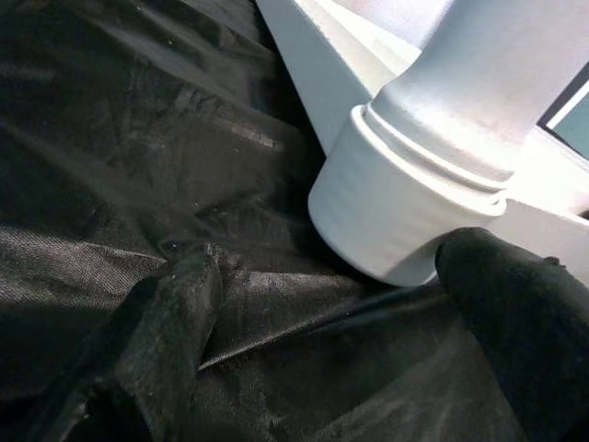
Range to the spot at <431, 148>? Roughly is fine.
9 cm
How far does the camera sit from the spot at <306, 290>? Roughly is fine.
11 cm
Quick check: how far is the spot at <282, 122> from the spot at <431, 148>? Roughly is fine.
11 cm
Tell me if the spot at <197, 214> is farther away than the spot at <526, 394>. (Y/N)
Y
Length of the straight line joining the spot at <197, 214> and the spot at <95, 138>? Roughly is fine.
4 cm
I want to know how far the spot at <282, 122> is from the camera. Roughly is fine.
19 cm
For this image, is the spot at <95, 138> less than 22 cm away from the camera? (Y/N)
Y
